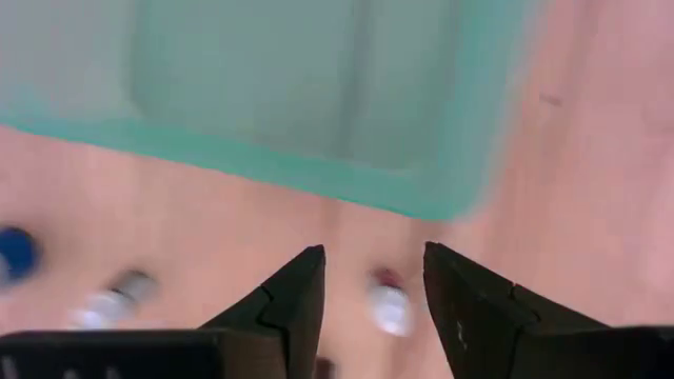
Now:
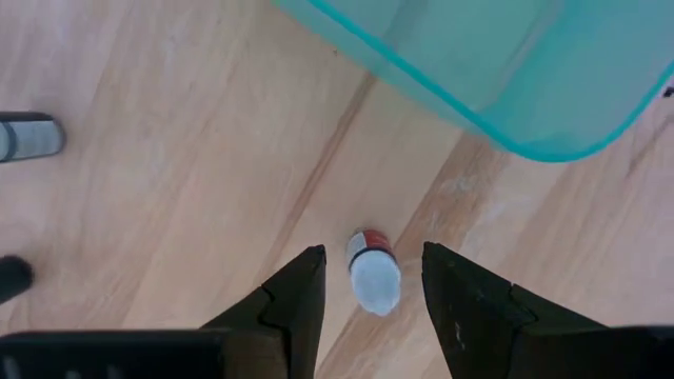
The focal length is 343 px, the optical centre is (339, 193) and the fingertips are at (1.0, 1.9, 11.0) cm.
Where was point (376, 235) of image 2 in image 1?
[383, 273]
